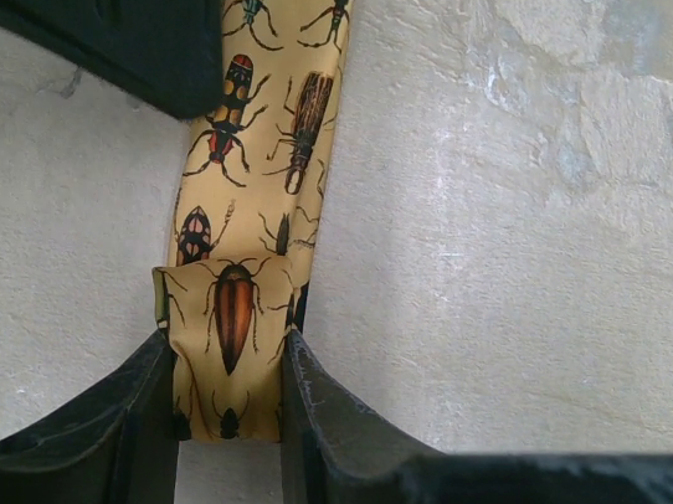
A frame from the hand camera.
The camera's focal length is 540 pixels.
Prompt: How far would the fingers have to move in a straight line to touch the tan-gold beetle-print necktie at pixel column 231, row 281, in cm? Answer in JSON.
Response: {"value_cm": 2.4}

